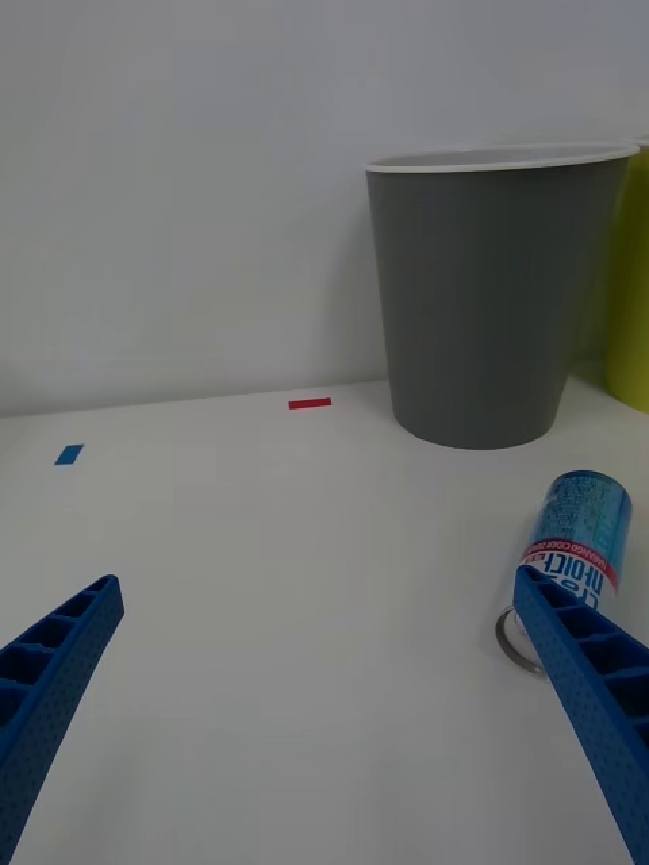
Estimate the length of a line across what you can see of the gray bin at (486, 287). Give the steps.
Real size ≈ 27.9 cm
Edges: (500, 147), (525, 441)
Size in the image = √((525 - 500)² + (441 - 147)²) = 295 px
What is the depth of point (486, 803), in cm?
22.0
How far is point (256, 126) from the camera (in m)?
0.491
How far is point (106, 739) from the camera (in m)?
0.255
